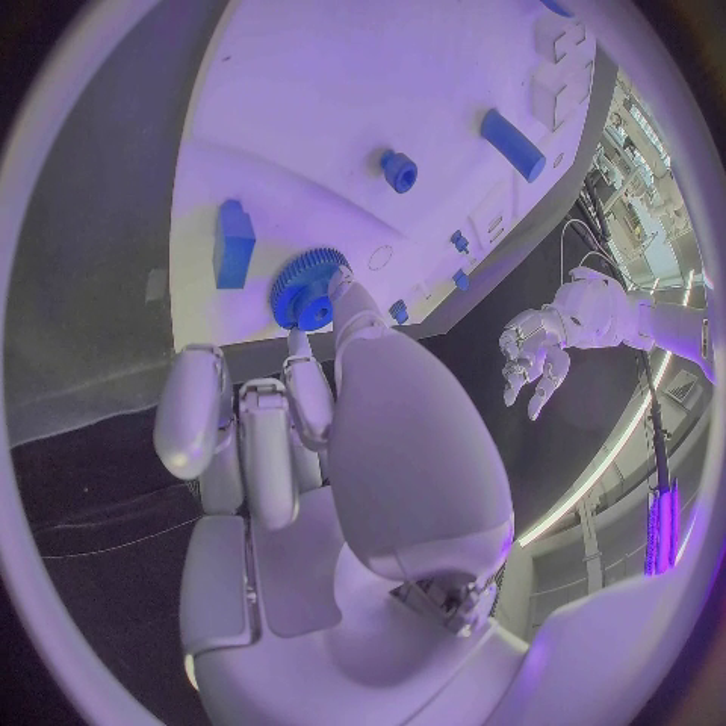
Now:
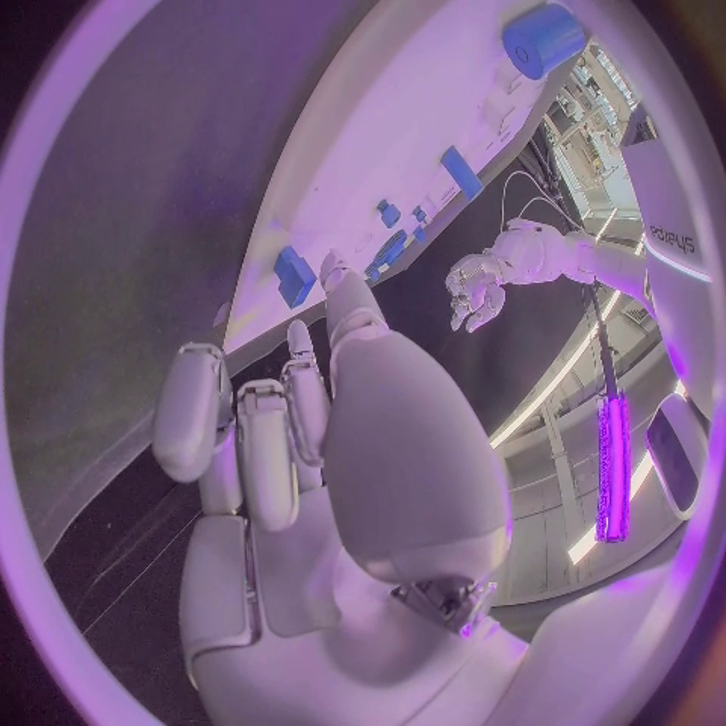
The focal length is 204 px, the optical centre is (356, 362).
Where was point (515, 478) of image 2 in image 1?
[540, 582]
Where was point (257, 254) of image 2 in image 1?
[188, 184]
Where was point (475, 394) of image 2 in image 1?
[511, 484]
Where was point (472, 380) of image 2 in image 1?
[509, 469]
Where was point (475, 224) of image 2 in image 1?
[526, 291]
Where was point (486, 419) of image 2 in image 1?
[519, 514]
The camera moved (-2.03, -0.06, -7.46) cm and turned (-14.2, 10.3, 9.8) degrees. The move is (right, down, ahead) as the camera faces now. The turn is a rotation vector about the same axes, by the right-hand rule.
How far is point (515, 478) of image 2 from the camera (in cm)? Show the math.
In image 1: (540, 582)
Lens distortion: too large to triangulate
Depth by eye ~ 214.1 cm
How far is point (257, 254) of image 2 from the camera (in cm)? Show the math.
In image 1: (188, 184)
Lens distortion: too large to triangulate
Depth by eye ~ 9.6 cm
